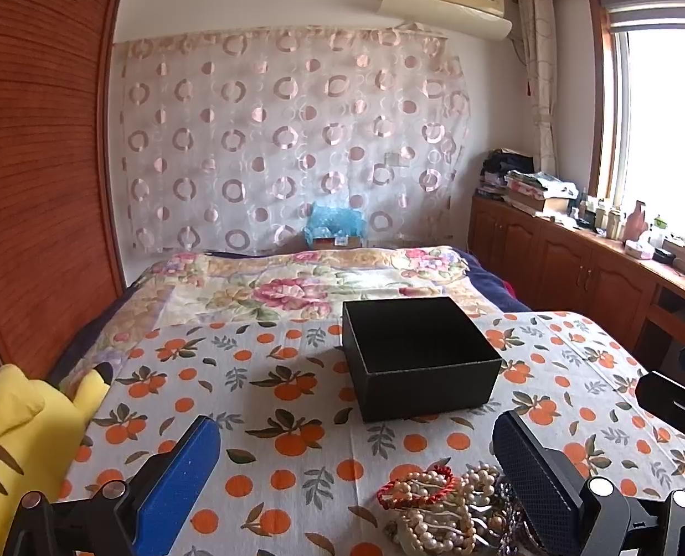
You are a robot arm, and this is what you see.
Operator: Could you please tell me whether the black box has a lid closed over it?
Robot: No, the black box is open at the top.
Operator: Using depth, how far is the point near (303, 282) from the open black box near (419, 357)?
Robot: 0.97m
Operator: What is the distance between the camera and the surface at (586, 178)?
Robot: 1.62m
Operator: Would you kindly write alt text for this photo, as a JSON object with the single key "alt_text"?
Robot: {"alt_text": "A bedroom seen from between two gripper fingers, with an open black box and a pile of beaded jewellery on a cloth printed with orange fruit, and a flower-patterned bed behind."}
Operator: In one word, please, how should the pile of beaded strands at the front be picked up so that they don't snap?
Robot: Gently
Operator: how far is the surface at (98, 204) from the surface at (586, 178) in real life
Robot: 2.45m
